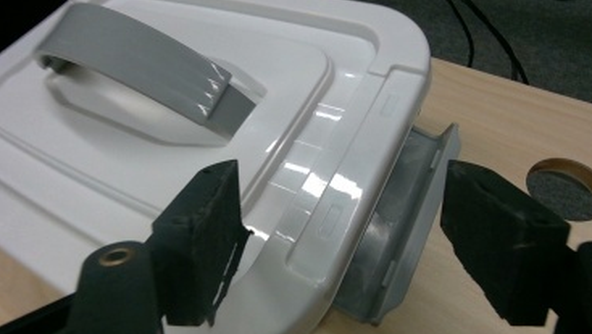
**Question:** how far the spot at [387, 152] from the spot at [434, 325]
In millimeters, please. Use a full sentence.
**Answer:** The distance from the spot at [387, 152] to the spot at [434, 325] is 133 millimeters.

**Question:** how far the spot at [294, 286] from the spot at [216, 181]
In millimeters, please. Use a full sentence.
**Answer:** The distance from the spot at [294, 286] to the spot at [216, 181] is 46 millimeters.

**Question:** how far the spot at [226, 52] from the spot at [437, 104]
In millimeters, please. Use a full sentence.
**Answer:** The distance from the spot at [226, 52] to the spot at [437, 104] is 183 millimeters.

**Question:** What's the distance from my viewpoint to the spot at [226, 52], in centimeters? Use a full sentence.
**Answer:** From where the picture was taken, the spot at [226, 52] is about 20.2 centimeters away.

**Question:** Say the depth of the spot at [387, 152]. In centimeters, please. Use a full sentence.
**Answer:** From the viewpoint of this photo, the spot at [387, 152] is 13.0 centimeters away.

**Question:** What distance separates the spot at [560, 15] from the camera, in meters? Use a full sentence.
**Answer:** The camera is separated from the spot at [560, 15] by 1.164 meters.

